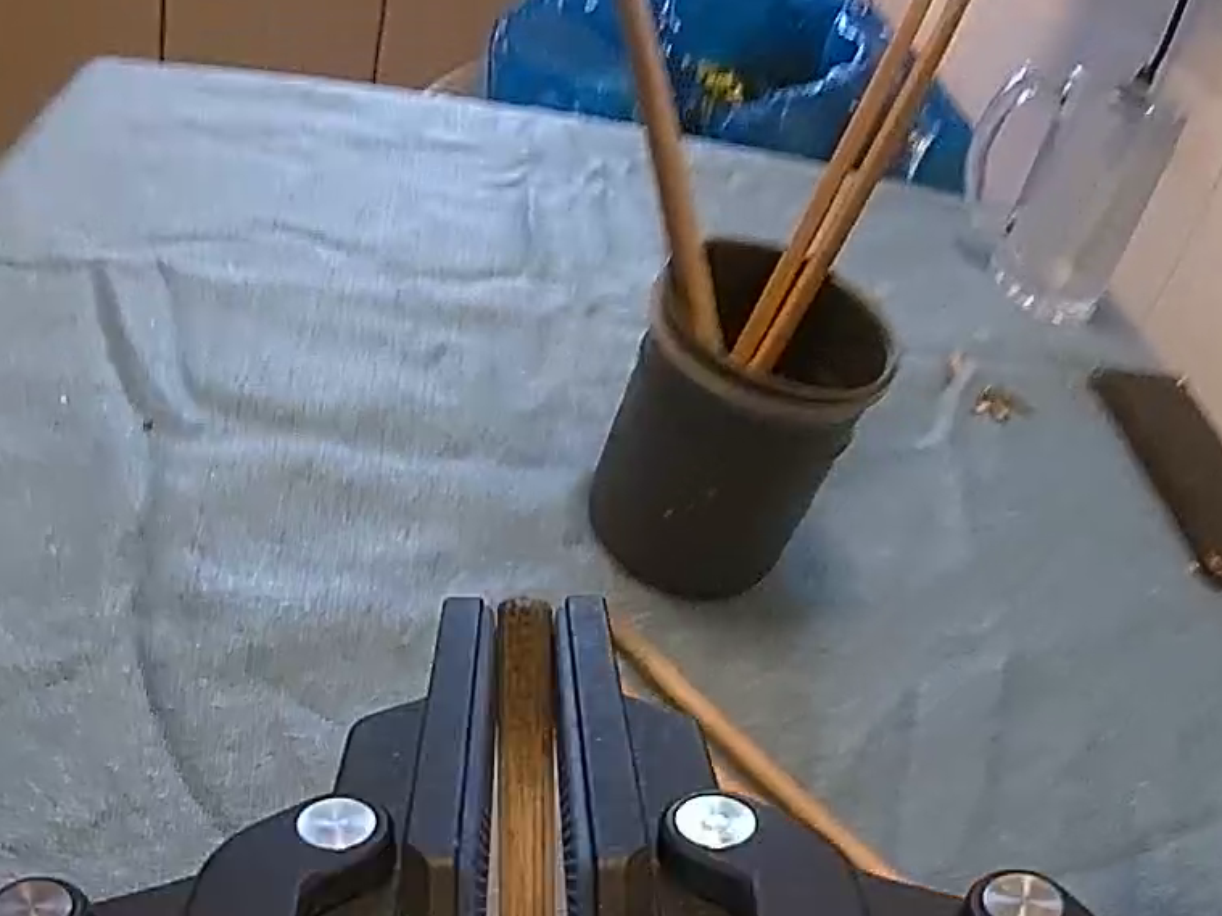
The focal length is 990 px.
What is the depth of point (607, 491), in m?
0.343
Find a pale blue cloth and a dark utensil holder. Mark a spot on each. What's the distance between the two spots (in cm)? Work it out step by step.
Pale blue cloth: at (250, 369), depth ≈ 38.6 cm
Dark utensil holder: at (714, 464), depth ≈ 30.2 cm
Difference in the image plane ≈ 17.1 cm
Depth difference = 38.6 - 30.2 = 8.4 cm
Total distance = √(difference in the image plane² + depth difference²) = √(17.1² + 8.4²) = 19.1 cm
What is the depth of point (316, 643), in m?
0.294
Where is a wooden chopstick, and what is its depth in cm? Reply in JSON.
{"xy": [652, 79], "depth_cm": 27.9}
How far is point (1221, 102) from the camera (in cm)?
63.0
